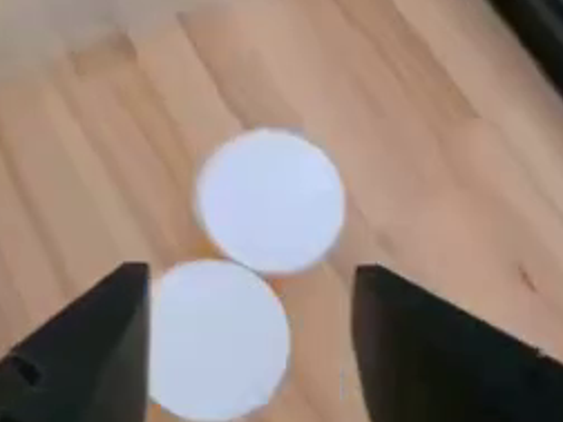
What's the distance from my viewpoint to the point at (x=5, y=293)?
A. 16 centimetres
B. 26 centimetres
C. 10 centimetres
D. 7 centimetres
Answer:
B
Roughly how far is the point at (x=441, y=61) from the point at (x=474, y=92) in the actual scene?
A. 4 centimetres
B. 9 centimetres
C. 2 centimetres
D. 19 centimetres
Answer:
C
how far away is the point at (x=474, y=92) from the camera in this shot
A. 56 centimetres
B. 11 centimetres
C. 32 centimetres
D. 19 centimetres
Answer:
C
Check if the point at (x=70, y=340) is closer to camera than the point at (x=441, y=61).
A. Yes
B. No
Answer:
A
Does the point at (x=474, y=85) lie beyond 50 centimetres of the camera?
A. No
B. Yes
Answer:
A
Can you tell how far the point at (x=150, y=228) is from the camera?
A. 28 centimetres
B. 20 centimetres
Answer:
A
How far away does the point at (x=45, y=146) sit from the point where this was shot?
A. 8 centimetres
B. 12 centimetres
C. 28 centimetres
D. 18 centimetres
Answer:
C
